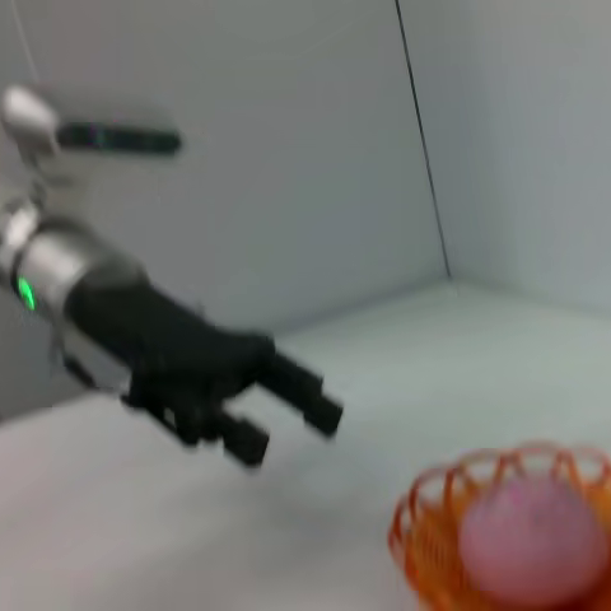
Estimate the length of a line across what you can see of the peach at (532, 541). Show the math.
Real size ≈ 6.2 cm
Opposite edges: (473, 582), (588, 505)
Apparent size = √((588 − 473)² + (582 − 505)²) = 138 px
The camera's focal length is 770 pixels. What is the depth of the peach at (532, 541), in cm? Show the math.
Distance from the camera = focal length × real size ÷ apparent size = 770 × 6.2 ÷ 138 = 34.6 cm
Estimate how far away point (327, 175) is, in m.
0.895
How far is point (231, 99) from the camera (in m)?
0.839
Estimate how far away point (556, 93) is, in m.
0.704
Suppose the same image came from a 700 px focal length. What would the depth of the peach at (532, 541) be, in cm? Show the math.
Distance from the camera = focal length × real size ÷ apparent size = 700 × 6.2 ÷ 138 = 31.4 cm
